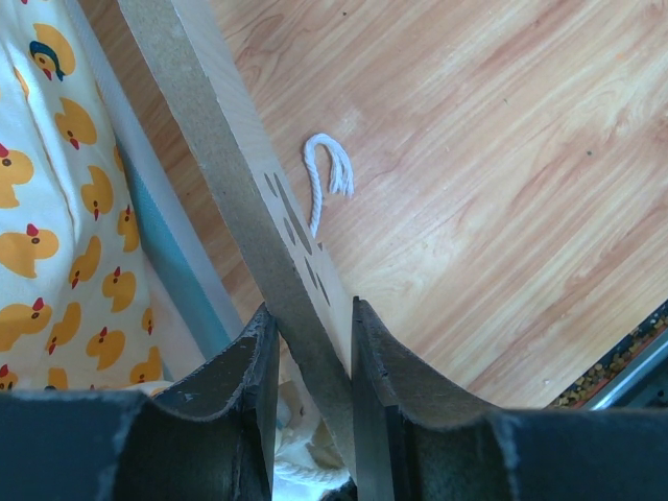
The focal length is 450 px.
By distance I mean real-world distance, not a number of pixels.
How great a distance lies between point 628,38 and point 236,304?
356 mm

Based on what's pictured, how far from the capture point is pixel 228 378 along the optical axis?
0.266 ft

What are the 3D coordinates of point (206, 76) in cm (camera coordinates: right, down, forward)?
(-3.0, -4.1, 10.6)

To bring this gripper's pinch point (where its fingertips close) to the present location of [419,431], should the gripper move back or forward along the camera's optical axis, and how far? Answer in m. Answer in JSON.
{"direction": "back", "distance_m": 0.100}

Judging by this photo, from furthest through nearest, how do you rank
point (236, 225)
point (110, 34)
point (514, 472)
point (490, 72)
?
point (490, 72) → point (110, 34) → point (236, 225) → point (514, 472)

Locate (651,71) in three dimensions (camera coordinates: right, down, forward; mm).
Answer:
(244, -138, 351)

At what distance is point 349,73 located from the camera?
0.32 meters

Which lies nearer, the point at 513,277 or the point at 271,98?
the point at 271,98

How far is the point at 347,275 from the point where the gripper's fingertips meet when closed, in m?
0.19

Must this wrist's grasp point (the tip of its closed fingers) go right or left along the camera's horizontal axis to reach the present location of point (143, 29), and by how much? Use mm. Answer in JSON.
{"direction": "left", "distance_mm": 38}

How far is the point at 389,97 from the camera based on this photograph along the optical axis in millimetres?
324

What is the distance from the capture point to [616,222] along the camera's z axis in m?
0.37

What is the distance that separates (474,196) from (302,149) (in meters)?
0.14

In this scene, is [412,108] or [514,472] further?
[412,108]

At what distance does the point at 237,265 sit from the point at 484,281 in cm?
19.4

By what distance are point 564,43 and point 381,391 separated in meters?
0.35

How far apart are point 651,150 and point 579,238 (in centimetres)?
8.9

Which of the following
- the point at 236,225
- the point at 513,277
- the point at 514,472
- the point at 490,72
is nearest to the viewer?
the point at 514,472

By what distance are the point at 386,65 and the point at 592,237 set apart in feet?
0.71

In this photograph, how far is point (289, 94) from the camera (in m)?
0.31

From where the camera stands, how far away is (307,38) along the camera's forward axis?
0.31m

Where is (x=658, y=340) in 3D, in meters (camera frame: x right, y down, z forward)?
(0.295, 0.082, 0.413)

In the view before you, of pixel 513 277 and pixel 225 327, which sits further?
pixel 513 277

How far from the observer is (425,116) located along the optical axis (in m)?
0.33

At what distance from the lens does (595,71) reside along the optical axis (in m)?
0.34

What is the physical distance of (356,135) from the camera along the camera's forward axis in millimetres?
325

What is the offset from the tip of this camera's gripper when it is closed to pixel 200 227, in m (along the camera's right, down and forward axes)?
(-0.090, -0.035, 0.170)
